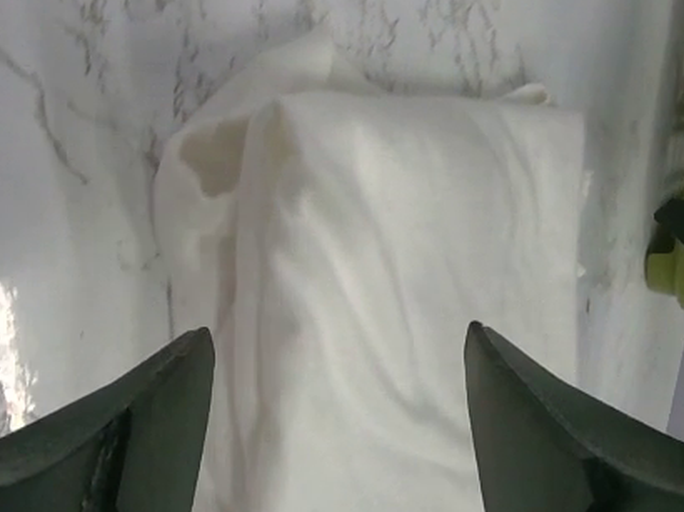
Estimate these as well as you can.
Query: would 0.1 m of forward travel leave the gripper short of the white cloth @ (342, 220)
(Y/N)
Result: N
